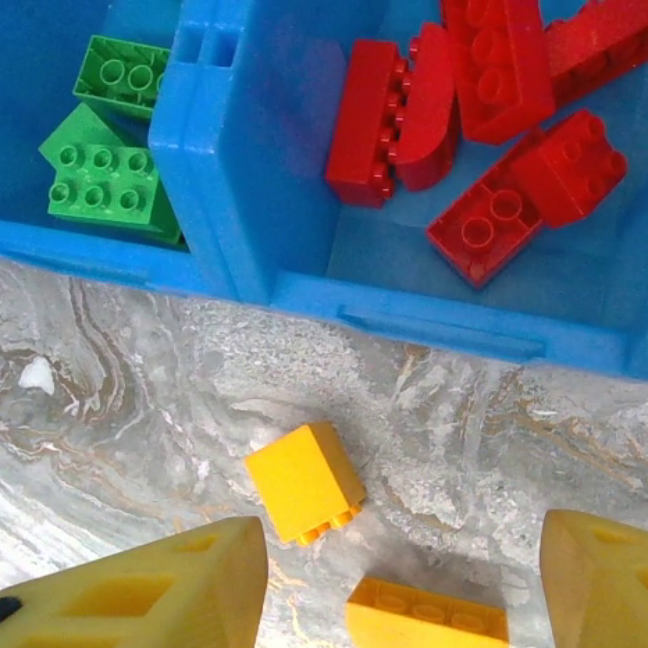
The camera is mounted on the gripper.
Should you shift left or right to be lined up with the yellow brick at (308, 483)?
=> Left, no doubt.
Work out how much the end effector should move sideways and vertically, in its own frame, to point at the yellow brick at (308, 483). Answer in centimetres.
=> The gripper should go 3.7 centimetres left and 7.5 centimetres down.
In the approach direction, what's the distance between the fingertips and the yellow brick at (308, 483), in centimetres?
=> About 10.3 centimetres, forward only.
